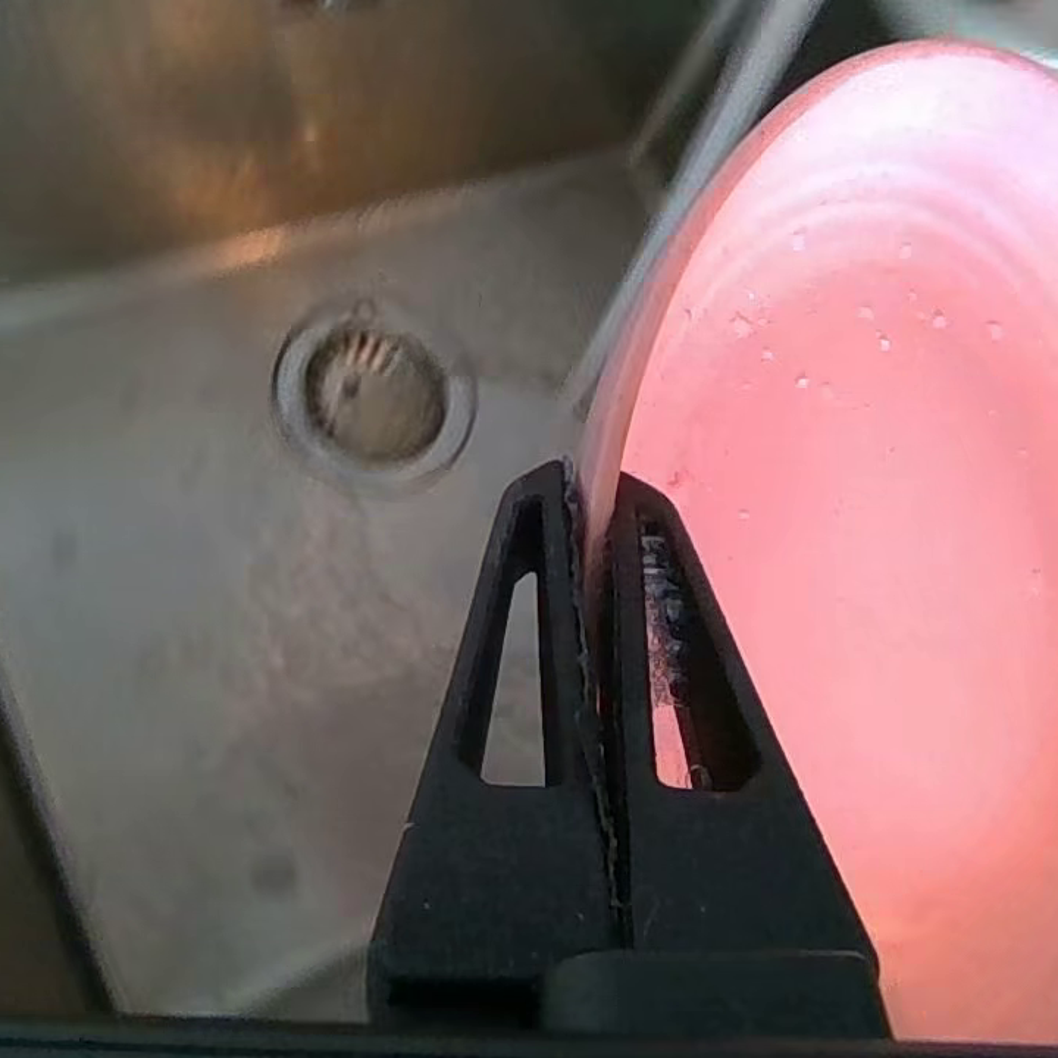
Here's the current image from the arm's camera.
Estimate the drain strainer at (371,391)'s real width, not how big it looks in the image.
about 112 mm
Quick one: depth of the drain strainer at (371,391)?
about 534 mm
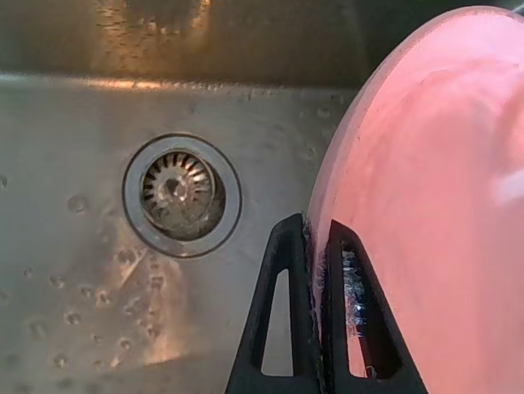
Quick one: depth of the drain strainer at (180,182)?
about 438 mm
